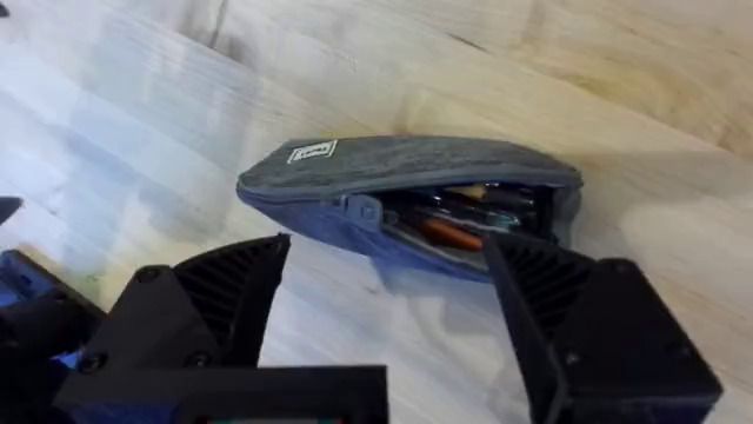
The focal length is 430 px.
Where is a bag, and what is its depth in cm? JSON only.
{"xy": [333, 193], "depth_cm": 25.9}
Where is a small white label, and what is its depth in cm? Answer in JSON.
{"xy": [322, 148], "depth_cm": 31.6}
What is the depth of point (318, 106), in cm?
36.2
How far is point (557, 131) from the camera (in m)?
0.311
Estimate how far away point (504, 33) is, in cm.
31.8
